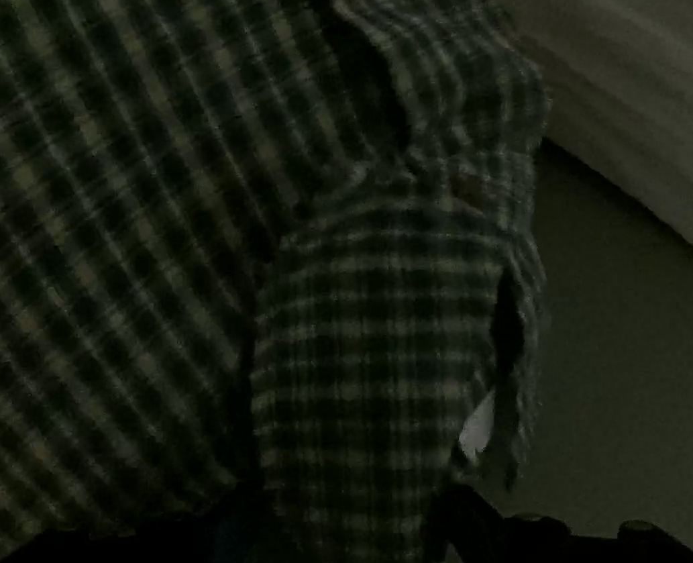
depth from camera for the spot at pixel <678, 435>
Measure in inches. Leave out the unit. 7.3
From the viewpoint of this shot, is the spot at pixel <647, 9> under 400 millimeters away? Yes
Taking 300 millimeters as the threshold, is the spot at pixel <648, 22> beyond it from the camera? No
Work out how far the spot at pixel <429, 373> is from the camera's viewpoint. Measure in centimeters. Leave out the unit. 10.9
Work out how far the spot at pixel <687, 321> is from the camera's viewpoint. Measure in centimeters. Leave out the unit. 22.7
